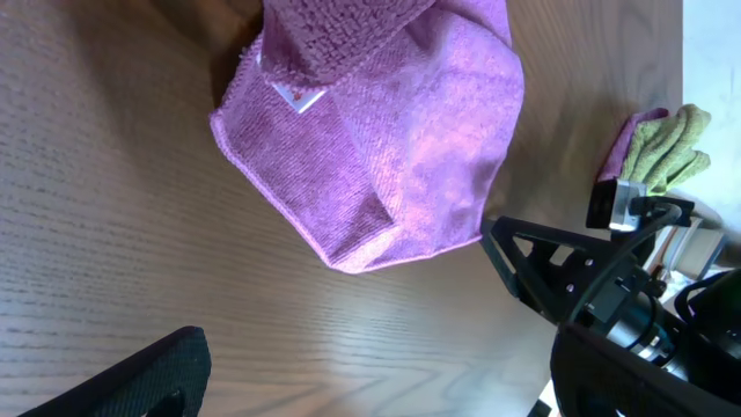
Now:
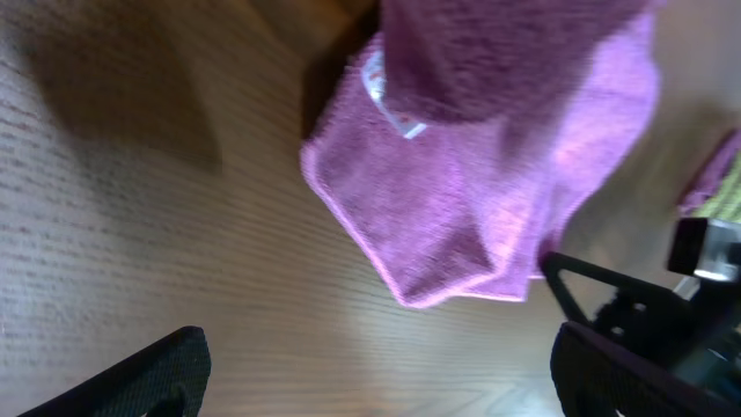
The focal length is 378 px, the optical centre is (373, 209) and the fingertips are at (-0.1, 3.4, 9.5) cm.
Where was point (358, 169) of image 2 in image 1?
[268, 143]
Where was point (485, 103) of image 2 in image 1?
[331, 71]
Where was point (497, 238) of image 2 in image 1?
[386, 192]
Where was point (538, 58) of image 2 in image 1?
[359, 36]
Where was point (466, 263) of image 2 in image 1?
[374, 221]
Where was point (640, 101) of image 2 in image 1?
[506, 81]
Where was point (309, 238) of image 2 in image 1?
[230, 204]
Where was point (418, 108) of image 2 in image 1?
[287, 78]
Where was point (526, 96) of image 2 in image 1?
[357, 63]
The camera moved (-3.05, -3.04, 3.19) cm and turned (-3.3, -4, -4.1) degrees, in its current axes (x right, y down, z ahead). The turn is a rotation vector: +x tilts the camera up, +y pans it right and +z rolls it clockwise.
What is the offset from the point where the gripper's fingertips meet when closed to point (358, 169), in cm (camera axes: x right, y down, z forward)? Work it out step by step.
Same point in image 1: (268, 143)
Lens distortion: small
With the camera's turn undone = (268, 143) rotated by (3.3, 4, 4.1) degrees = (301, 115)
Parallax in x = 301 - 358 = -57 px
Pixels from centre = 301 - 373 = -72 px
Depth = (focal length · move right - pixels from centre · move ahead) / parallax = (378 · (-3.05) - (-72) · 3.19) / (-57) = (-1152.9 - (-229.68)) / (-57) = -923.22 / (-57) = 16.2 cm
Right of the camera = (x - centre x) · depth / focal length = (358 - 373) · 16.2 / 378 = -0.6 cm
Down from the camera = (y - centre y) · depth / focal length = (169 - 209) · 16.2 / 378 = -1.7 cm
From the fingertips = (right, down, depth) - fingertips = (-0.6, -1.7, 16.2) - (-0.1, 3.4, 9.5) = (-0.5, -5.1, 6.7) cm
Would the fingertips close on that exact spot? no
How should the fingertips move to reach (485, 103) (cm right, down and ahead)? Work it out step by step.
Same point in image 1: (331, 71)
Lens distortion: small
With the camera's turn undone = (331, 71) rotated by (3.3, 4, 4.1) degrees = (368, 45)
Parallax in x = 368 - 485 = -117 px
Pixels from centre = 368 - 373 = -5 px
Depth = (focal length · move right - pixels from centre · move ahead) / parallax = (378 · (-3.05) - (-5) · 3.19) / (-117) = (-1152.9 - (-15.95)) / (-117) = -1136.95 / (-117) = 9.7 cm
Right of the camera = (x - centre x) · depth / focal length = (485 - 373) · 9.7 / 378 = 2.9 cm
Down from the camera = (y - centre y) · depth / focal length = (103 - 209) · 9.7 / 378 = -2.7 cm
From the fingertips = (right, down, depth) - fingertips = (2.9, -2.7, 9.7) - (-0.1, 3.4, 9.5) = (3.0, -6.1, 0.2) cm
Would the fingertips close on that exact spot? no
